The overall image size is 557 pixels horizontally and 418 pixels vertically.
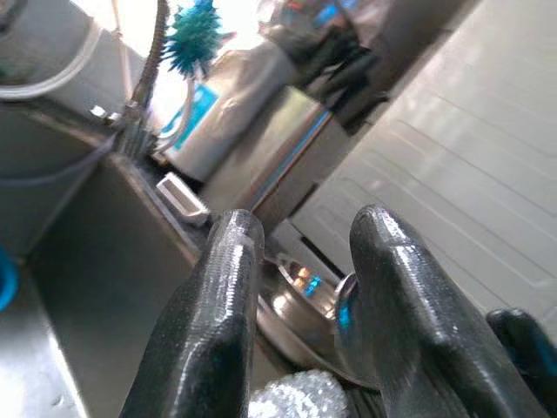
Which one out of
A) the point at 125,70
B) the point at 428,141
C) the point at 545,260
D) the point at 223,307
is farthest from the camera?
the point at 428,141

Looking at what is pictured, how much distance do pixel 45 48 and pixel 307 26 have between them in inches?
12.82

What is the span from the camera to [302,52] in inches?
19.14

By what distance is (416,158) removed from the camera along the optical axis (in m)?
0.686

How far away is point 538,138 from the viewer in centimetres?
62.7

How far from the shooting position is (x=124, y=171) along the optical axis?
44.6cm

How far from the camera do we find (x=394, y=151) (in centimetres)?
70.4

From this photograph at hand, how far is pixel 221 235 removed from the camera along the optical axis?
81 mm

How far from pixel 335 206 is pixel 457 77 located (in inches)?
13.98

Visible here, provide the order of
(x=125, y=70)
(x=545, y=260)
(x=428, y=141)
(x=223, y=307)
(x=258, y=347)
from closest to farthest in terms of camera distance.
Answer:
1. (x=223, y=307)
2. (x=258, y=347)
3. (x=125, y=70)
4. (x=545, y=260)
5. (x=428, y=141)

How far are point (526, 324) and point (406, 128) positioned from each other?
57.5 centimetres

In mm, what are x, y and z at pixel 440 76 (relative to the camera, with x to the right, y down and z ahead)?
(326, -269, 703)

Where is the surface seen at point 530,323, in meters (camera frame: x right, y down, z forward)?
(0.137, 0.064, 0.190)

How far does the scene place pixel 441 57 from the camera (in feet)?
2.335

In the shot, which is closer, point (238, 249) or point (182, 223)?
point (238, 249)

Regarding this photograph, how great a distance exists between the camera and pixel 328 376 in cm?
29.6

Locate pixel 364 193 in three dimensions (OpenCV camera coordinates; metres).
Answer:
(0.169, -0.029, 0.706)

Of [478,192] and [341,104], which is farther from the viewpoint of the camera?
[478,192]

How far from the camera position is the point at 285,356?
30.6 centimetres

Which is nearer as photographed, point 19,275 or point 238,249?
point 238,249

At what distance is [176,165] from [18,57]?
21.0 cm

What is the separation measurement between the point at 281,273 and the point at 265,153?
18.4 centimetres

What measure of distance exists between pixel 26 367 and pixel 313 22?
0.547 metres
